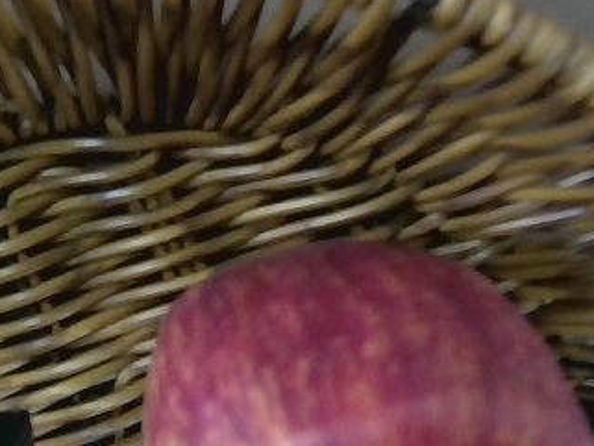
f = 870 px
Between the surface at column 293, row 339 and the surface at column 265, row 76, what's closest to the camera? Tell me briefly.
The surface at column 293, row 339.
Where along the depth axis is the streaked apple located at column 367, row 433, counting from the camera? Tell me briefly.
I'd say 11.5 cm.
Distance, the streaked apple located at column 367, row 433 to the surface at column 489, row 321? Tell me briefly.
Around 2.6 cm.
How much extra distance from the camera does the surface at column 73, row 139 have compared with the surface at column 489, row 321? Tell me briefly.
Depth difference is 2.7 cm.
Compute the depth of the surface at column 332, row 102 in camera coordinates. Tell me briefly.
About 15.2 cm.
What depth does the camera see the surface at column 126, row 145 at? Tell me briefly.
Roughly 15.5 cm from the viewpoint.
